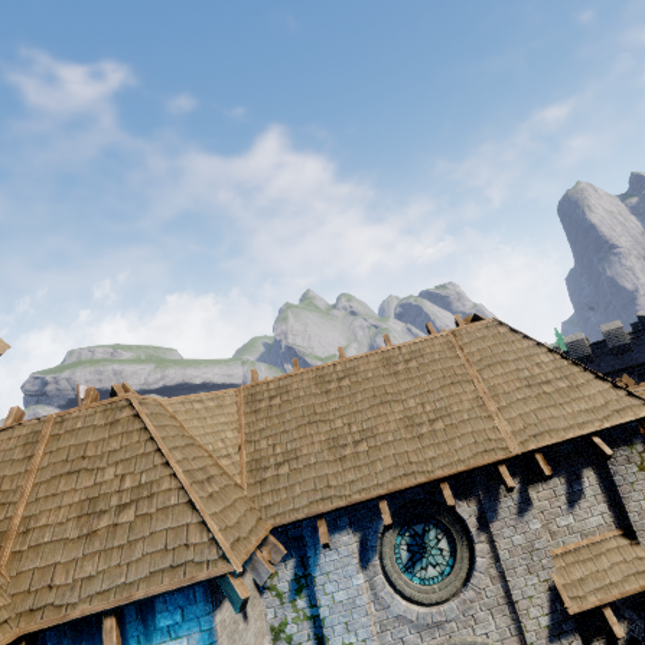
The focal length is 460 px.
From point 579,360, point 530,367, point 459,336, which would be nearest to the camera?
point 530,367

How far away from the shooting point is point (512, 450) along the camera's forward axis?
985 centimetres

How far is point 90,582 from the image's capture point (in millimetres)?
7324

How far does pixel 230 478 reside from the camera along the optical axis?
34.5 feet

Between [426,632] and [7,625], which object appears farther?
[426,632]

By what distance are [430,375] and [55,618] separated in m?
8.38

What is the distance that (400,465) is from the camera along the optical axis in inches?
403

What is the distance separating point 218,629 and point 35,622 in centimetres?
248

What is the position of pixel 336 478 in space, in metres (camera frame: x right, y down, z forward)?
(0.38, 3.36, 10.32)

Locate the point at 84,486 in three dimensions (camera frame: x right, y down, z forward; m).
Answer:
(-4.00, 2.78, 8.49)

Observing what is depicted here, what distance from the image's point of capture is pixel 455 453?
33.3 feet

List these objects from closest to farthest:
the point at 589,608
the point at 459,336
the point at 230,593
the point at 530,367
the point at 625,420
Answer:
the point at 230,593, the point at 589,608, the point at 625,420, the point at 530,367, the point at 459,336

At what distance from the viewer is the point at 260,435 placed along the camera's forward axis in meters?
11.5

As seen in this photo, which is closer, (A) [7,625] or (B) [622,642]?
(A) [7,625]

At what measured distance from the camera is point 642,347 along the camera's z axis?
2976 centimetres

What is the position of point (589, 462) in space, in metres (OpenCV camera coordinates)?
(6.02, 3.13, 10.20)

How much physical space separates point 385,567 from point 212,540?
4435mm

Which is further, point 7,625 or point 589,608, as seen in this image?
point 589,608

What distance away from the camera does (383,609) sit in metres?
9.81

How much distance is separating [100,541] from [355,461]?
5013mm

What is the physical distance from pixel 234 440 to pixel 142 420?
8.99ft

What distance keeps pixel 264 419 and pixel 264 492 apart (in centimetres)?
187

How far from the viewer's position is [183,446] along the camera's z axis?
9.90m
